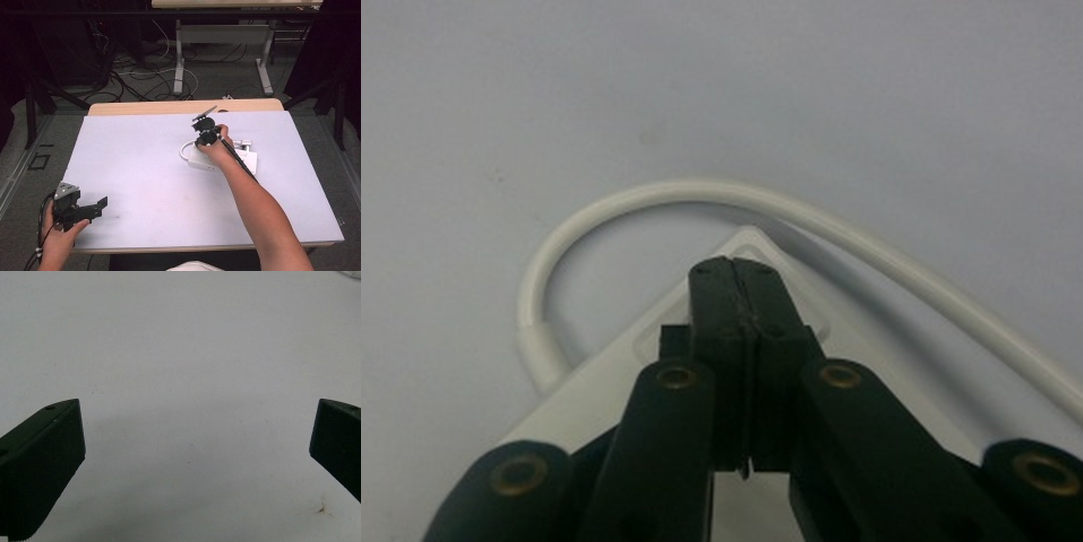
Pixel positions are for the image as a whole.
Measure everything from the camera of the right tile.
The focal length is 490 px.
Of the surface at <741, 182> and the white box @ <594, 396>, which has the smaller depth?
The white box @ <594, 396>.
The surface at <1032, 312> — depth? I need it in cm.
Approximately 14.0 cm.
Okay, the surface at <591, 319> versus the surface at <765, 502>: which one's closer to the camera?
The surface at <765, 502>.
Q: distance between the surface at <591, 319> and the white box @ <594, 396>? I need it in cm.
Approximately 3.4 cm.
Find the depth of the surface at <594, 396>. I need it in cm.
Approximately 11.0 cm.
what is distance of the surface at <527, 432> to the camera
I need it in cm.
Approximately 10.9 cm.
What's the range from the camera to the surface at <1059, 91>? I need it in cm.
Approximately 15.7 cm.
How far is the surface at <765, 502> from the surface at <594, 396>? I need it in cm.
Approximately 4.4 cm.
